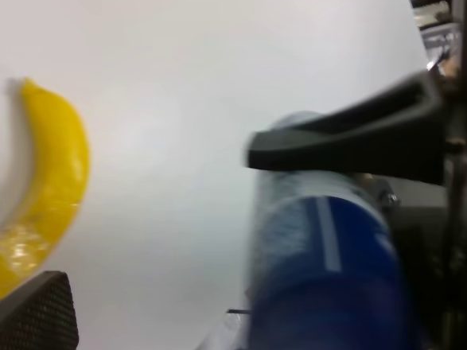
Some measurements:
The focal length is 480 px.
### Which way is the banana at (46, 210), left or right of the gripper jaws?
Left.

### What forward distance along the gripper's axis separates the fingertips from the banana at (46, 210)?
0.189 m.

